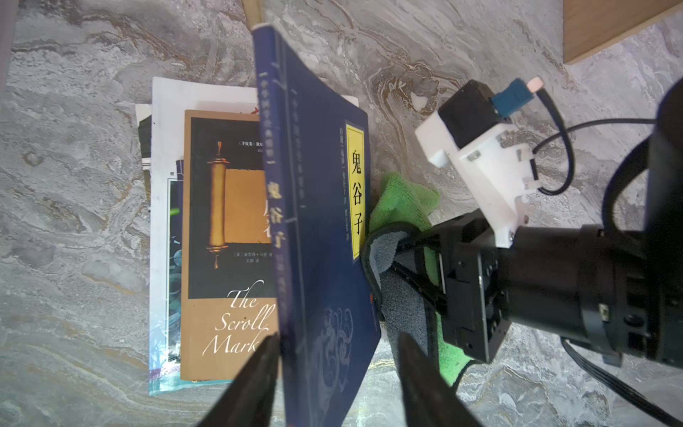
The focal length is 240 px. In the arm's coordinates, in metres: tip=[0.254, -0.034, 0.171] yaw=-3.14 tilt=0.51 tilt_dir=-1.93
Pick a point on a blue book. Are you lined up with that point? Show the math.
Blue book: at (314, 128)
Where the gripper would land: (330, 318)
Gap right in the picture: about -0.007 m
Gap up in the picture: about 0.089 m
Picture right, in the arm's axes = (cos(yaw), sin(yaw)) = (cos(-3.14), sin(-3.14)) = (-1.000, -0.002)
Picture up, in the arm's axes = (-sin(yaw), cos(yaw)) = (0.002, -1.000)
Move = gap right * picture right + gap up * picture up = -0.007 * (-1.000, -0.002) + 0.089 * (0.002, -1.000) = (0.007, -0.089) m
Target = tip + move = (0.254, -0.034) + (0.007, -0.089) = (0.261, -0.123) m
Length of the move = sqrt(0.007^2 + (-0.089)^2) = 0.089 m
Lined up (within 0.02 m)? 0.089 >= 0.02, so no
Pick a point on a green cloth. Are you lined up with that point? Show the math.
Green cloth: at (406, 203)
Where the gripper would land: (330, 318)
Gap right in the picture: about 0.077 m
Gap up in the picture: about 0.056 m
Picture right, in the arm's axes = (cos(yaw), sin(yaw)) = (cos(-3.14), sin(-3.14)) = (-1.000, -0.002)
Picture up, in the arm's axes = (-sin(yaw), cos(yaw)) = (0.002, -1.000)
Move = gap right * picture right + gap up * picture up = 0.077 * (-1.000, -0.002) + 0.056 * (0.002, -1.000) = (-0.077, -0.056) m
Target = tip + move = (0.254, -0.034) + (-0.077, -0.056) = (0.177, -0.090) m
Length of the move = sqrt((-0.077)^2 + (-0.056)^2) = 0.095 m
Lined up (within 0.02 m)? 0.095 >= 0.02, so no
